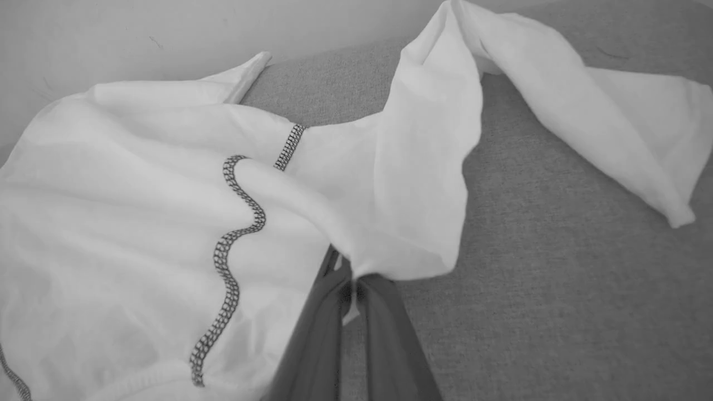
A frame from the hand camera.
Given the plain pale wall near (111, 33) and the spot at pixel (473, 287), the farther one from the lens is the plain pale wall near (111, 33).
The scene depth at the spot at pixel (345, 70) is 23 cm.
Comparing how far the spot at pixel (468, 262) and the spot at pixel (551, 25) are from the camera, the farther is the spot at pixel (551, 25).
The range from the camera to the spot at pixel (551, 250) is 12 cm.
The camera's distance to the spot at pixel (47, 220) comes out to 19 cm.
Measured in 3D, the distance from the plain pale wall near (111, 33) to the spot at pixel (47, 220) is 28 cm.
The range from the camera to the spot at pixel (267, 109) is 22 cm.
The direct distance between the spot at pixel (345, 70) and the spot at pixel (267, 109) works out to 7 cm.
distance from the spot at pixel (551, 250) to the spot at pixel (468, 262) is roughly 4 cm
